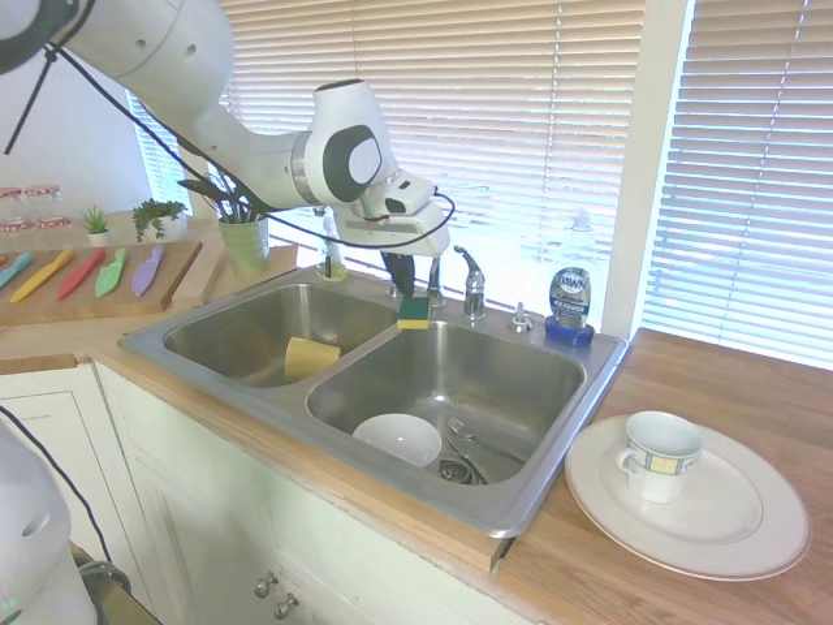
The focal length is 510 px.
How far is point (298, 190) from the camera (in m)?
0.623
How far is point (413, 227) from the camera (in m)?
0.729
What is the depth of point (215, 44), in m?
0.426
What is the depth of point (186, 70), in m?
0.419
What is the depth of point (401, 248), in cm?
76.7
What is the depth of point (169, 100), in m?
0.444
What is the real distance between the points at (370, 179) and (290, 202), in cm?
10.6
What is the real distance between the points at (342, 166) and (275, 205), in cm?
12.3
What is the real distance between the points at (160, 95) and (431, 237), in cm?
37.6
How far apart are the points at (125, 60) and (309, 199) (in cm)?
25.9
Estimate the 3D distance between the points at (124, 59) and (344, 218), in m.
0.423
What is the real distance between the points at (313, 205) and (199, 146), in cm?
14.3
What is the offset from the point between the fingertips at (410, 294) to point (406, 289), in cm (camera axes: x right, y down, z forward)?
-0.6, -0.8, -2.2
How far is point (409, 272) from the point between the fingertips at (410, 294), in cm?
5.2
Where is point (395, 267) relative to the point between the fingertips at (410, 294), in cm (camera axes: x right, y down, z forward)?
-2.5, -4.2, -4.1
